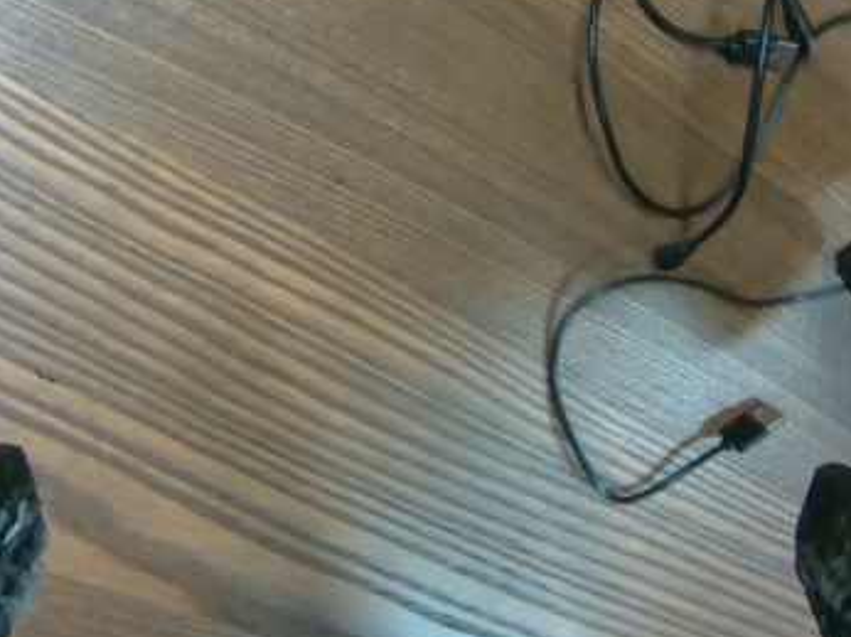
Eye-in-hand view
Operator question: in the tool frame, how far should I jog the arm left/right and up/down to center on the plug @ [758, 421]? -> right 15.9 cm / down 18.7 cm
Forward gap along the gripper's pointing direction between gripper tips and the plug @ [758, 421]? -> ~23.0 cm
